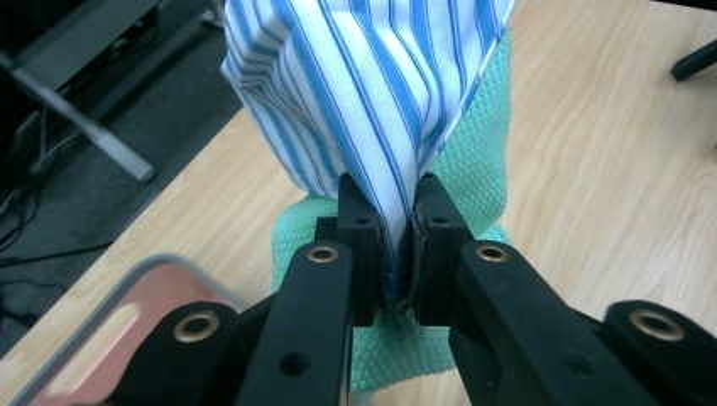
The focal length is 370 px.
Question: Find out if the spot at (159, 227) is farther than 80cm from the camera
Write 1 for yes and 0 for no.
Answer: 0

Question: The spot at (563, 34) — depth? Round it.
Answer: 43cm.

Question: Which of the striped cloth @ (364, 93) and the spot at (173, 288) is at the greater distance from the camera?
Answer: The spot at (173, 288).

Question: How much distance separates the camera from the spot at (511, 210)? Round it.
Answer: 34cm.

